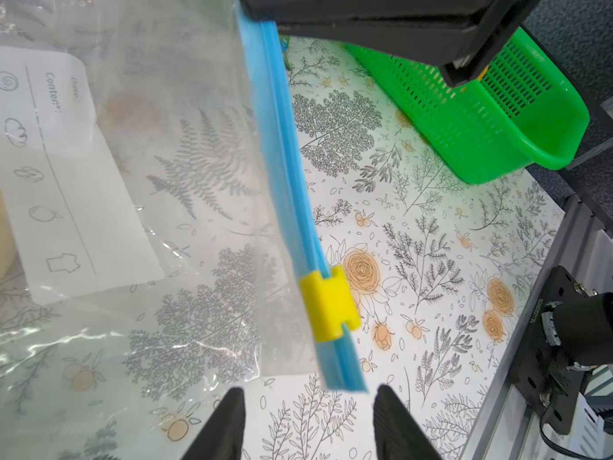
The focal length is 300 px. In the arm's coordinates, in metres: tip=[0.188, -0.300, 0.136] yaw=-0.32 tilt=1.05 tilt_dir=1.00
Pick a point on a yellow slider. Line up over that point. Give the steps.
Yellow slider: at (329, 303)
Spot straight below the gripper: (231, 409)
Gap right in the picture: about -0.001 m
Gap up in the picture: about 0.023 m
Picture right, in the arm's axes = (cos(yaw), sin(yaw)) = (cos(-0.32), sin(-0.32)) = (0.949, -0.315)
Picture up, in the arm's axes = (-sin(yaw), cos(yaw)) = (0.315, 0.949)
Move = gap right * picture right + gap up * picture up = -0.001 * (0.949, -0.315) + 0.023 * (0.315, 0.949) = (0.006, 0.022) m
Goal = tip + move = (0.188, -0.300) + (0.006, 0.022) = (0.194, -0.278) m
Distance to move = sqrt(0.006^2 + 0.022^2) = 0.023 m
Already lined up (within 0.02 m)? 0.023 >= 0.02, so no
